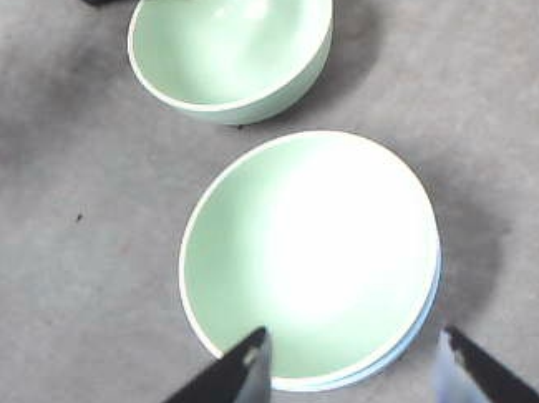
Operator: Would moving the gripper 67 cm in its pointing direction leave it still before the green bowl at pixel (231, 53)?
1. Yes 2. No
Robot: 2
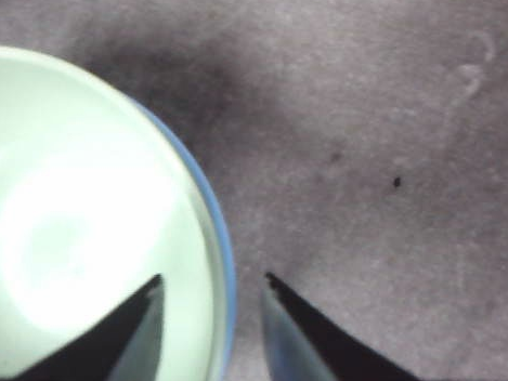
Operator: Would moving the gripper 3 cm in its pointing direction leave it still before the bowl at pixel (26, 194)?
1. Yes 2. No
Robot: 1
